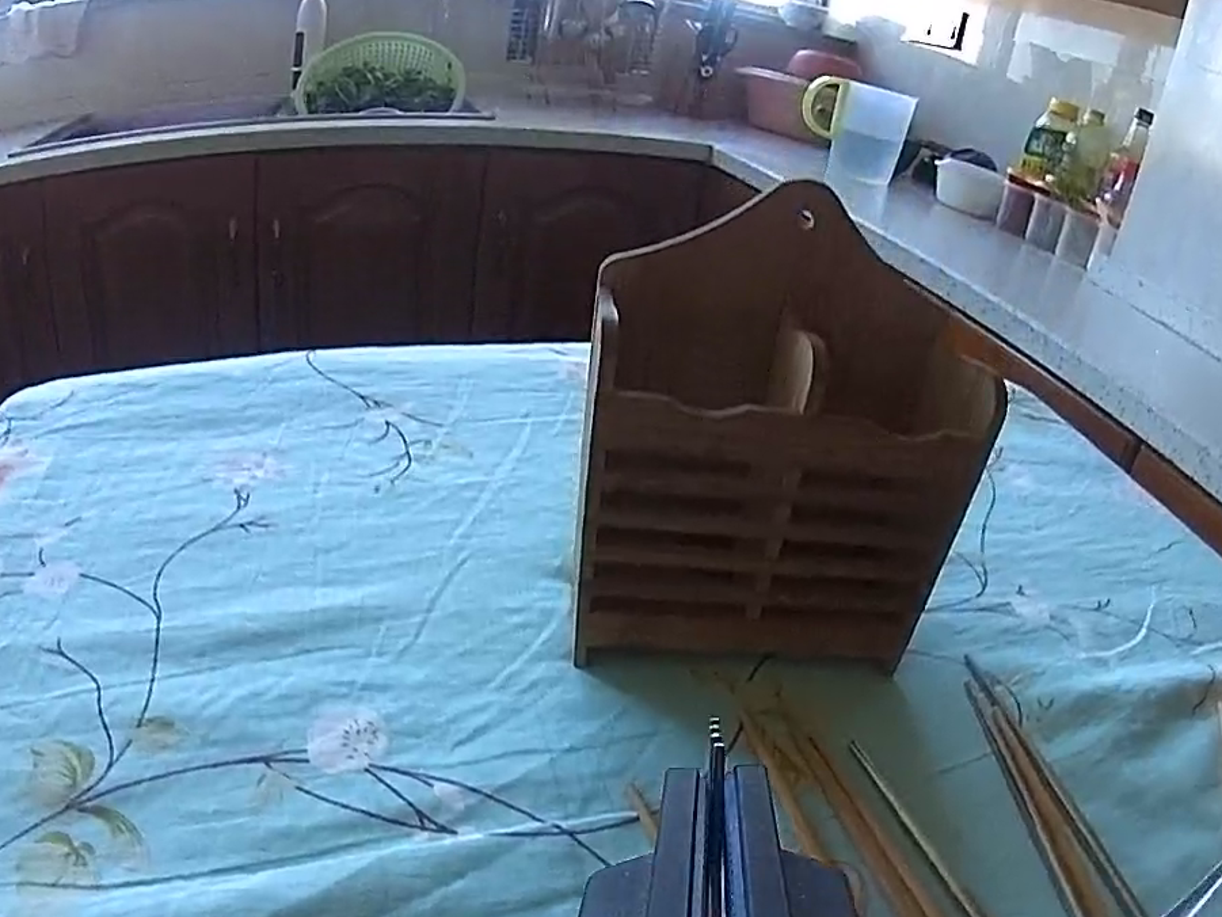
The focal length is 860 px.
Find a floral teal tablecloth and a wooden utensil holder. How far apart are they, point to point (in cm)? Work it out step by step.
Floral teal tablecloth: at (202, 601), depth ≈ 34.9 cm
Wooden utensil holder: at (785, 452), depth ≈ 31.6 cm
Offset across the image ≈ 26.7 cm
Depth offset = 34.9 − 31.6 = 3.3 cm
Total distance = √(offset across the image² + depth offset²) = √(26.7² + 3.3²) = 26.9 cm
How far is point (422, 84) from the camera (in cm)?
134.0
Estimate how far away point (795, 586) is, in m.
0.362
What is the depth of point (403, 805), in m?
0.285
